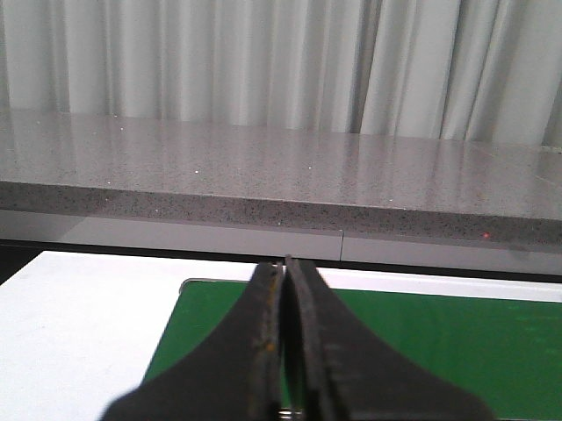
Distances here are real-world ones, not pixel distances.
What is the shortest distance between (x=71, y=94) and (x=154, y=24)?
286mm

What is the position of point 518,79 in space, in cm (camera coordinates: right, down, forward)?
(59.1, -27.9, 108.5)

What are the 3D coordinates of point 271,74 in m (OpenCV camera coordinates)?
(-0.025, -0.291, 1.073)

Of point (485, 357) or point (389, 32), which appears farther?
point (389, 32)

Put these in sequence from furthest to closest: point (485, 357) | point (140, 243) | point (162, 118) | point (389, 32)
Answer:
point (162, 118) → point (389, 32) → point (140, 243) → point (485, 357)

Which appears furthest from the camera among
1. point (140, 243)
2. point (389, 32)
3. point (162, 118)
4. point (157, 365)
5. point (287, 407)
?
point (162, 118)

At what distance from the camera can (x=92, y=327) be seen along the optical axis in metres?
0.447

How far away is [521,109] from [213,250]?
92.3 cm

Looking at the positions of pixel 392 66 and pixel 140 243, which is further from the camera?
pixel 392 66

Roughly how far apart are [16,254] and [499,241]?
678mm

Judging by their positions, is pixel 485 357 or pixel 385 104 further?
pixel 385 104

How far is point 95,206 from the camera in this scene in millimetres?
594

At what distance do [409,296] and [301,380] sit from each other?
351mm

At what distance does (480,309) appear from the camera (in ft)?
1.309

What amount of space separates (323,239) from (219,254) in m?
0.149

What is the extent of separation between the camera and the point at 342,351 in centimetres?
7.3

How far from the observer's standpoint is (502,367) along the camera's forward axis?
322mm

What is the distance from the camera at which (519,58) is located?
106.6cm

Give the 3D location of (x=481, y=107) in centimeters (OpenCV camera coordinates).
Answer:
(50.8, -21.3, 110.4)

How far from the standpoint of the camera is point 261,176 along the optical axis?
68.7 centimetres

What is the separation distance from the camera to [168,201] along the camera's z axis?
1.925ft

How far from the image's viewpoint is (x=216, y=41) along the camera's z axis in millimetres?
1052

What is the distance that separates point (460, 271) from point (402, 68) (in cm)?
60.7
